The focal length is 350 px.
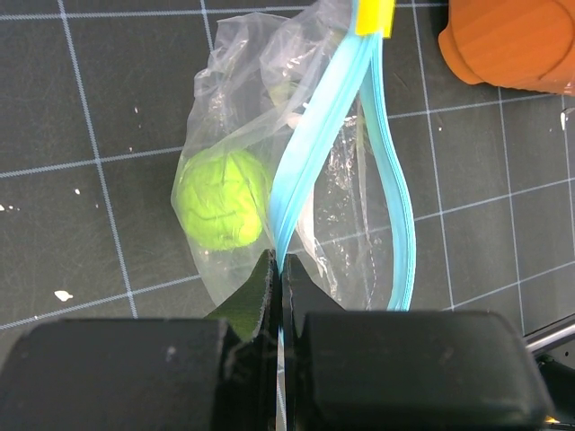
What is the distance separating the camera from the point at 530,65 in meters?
0.296

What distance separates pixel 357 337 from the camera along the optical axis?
0.033 metres

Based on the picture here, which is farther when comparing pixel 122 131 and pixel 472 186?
pixel 472 186

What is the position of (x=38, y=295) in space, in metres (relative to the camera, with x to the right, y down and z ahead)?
(-0.187, 0.059, 0.261)

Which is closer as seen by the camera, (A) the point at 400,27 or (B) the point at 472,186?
(A) the point at 400,27

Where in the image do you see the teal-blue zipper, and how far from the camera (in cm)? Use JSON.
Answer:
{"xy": [310, 148], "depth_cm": 11.8}

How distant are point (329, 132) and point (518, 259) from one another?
41.3 cm

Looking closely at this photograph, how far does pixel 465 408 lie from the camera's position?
0.095ft

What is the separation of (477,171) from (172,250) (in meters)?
0.334

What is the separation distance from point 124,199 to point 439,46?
1.130 feet

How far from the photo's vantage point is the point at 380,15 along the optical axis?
110 mm

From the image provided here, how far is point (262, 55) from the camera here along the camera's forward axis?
0.981 ft

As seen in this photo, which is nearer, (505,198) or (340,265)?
(340,265)

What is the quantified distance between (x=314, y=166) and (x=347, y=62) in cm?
3.5

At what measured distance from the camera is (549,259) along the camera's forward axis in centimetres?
44.1

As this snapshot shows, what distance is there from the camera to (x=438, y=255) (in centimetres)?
38.3

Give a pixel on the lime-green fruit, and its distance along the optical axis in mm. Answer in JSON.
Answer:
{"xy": [225, 198], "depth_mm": 226}

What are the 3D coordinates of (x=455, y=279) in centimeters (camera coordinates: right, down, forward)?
(18.7, 7.0, 39.2)

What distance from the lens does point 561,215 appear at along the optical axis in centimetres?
44.4
